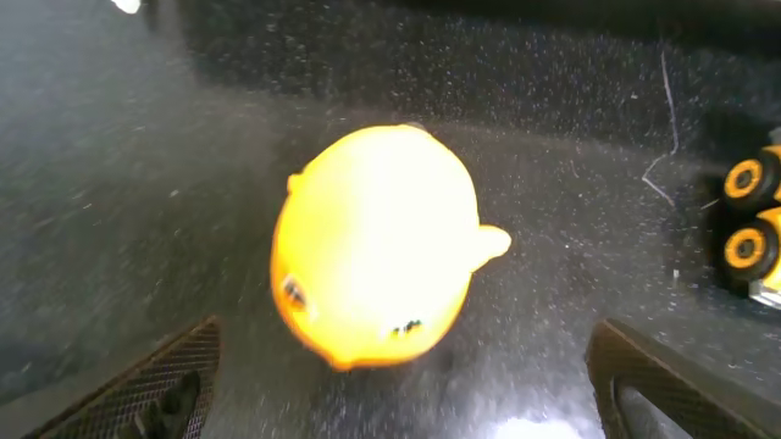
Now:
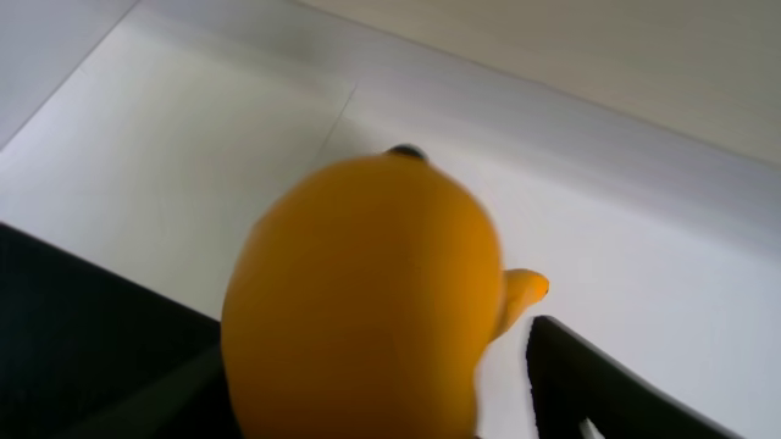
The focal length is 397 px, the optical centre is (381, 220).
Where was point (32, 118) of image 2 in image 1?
out of view
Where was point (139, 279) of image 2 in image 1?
out of view
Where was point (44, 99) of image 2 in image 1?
out of view
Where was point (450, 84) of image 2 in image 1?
out of view
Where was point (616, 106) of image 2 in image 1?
out of view
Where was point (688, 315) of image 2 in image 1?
out of view
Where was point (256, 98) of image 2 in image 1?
out of view
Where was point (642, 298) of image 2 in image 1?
out of view
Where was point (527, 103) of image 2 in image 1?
out of view
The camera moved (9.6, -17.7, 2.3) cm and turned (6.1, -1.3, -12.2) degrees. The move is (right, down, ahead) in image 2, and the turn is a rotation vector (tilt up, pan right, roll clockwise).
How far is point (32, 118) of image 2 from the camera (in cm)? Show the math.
In image 1: out of view, so can't triangulate
Depth by eye ≈ 22.8 cm
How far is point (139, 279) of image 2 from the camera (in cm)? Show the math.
In image 1: out of view, so can't triangulate
Depth by eye ≈ 19.2 cm
